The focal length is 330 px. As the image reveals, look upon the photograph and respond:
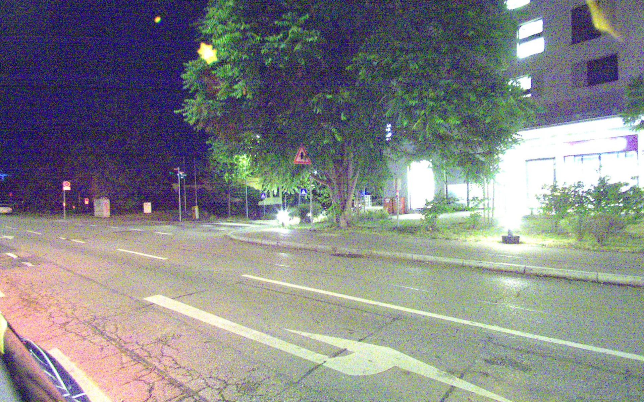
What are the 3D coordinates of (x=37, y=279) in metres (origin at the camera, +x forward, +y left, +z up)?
(6.42, 5.36, -1.49)

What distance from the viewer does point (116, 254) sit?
30.4ft

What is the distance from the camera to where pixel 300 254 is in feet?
29.1

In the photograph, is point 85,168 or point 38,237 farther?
point 85,168

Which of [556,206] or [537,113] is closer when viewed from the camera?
[537,113]

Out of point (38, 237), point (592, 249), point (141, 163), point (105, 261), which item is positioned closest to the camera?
point (592, 249)

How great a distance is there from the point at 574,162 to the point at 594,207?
9.80 m

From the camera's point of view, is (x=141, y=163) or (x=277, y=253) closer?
(x=277, y=253)

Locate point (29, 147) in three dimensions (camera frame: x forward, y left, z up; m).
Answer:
(44.77, 38.52, 6.80)

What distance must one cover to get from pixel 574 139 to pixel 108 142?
3374cm

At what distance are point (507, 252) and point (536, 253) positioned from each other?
531 mm

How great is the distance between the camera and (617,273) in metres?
5.52

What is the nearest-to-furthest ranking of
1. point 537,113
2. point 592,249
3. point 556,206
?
point 592,249, point 537,113, point 556,206

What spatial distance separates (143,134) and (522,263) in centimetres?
3067

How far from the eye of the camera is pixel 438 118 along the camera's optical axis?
801 centimetres

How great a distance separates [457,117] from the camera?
8.47m

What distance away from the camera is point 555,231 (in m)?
10.1

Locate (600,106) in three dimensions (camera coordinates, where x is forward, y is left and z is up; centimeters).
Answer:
(1629, -1379, 441)

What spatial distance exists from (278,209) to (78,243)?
1443 inches

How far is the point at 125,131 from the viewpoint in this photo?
112 ft

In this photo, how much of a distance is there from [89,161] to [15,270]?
957 inches

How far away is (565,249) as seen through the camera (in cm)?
751

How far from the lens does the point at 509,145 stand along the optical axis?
11397 mm
